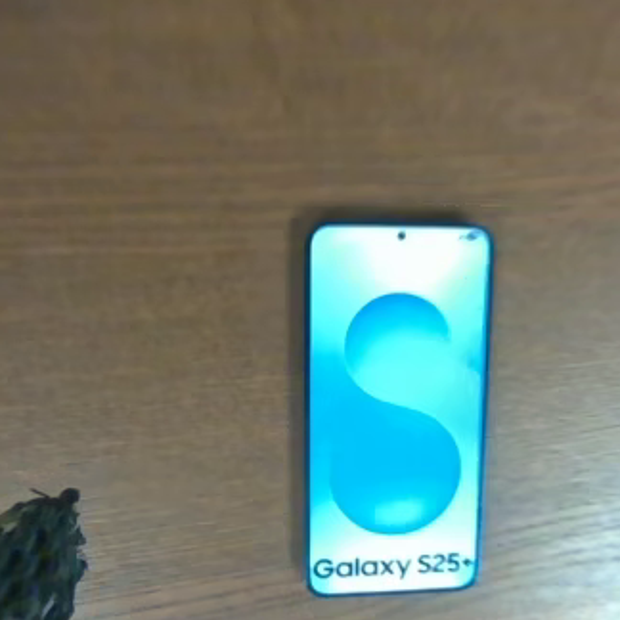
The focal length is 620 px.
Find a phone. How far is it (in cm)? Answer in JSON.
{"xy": [398, 278], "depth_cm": 24.8}
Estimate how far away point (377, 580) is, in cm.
26.5
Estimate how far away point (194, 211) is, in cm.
24.5
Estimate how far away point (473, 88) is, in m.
0.25
